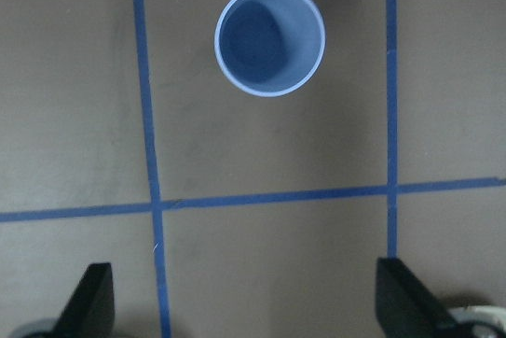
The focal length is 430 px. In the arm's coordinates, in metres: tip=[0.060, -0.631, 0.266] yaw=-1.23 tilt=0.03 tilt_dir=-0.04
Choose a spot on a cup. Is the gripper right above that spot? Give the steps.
Cup: pixel (270, 34)
Going straight down, the gripper lands at: (220, 151)
Offset right in the picture ≈ 0.049 m
Offset up in the picture ≈ 0.110 m
Picture right, in the arm's axes = (cos(yaw), sin(yaw)) = (cos(-1.23), sin(-1.23)) = (0.334, -0.942)
Picture up, in the arm's axes = (-sin(yaw), cos(yaw)) = (0.942, 0.334)
Move = offset right · picture right + offset up · picture up = 0.049 · (0.334, -0.942) + 0.110 · (0.942, 0.334) = (0.120, -0.009) m
Goal = tip + move = (0.060, -0.631) + (0.120, -0.009) = (0.180, -0.640) m
Distance to move = √(0.120² + (-0.009)²) = 0.120 m
Lined up (within 0.02 m)? 0.120 ≥ 0.02, so no
